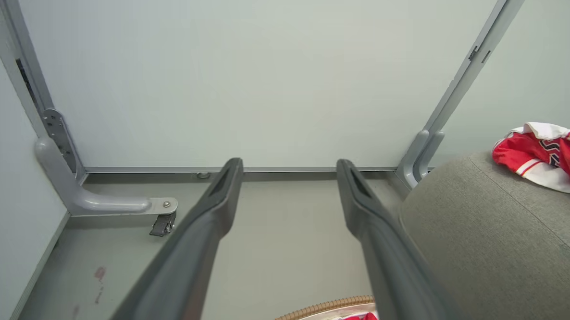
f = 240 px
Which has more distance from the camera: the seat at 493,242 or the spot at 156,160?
spot at 156,160

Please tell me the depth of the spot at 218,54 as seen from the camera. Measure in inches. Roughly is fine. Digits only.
18

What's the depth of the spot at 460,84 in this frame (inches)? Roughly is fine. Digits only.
26

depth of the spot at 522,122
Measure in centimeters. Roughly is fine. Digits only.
83

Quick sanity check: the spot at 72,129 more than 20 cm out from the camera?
Yep

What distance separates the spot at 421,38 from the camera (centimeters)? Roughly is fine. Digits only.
54

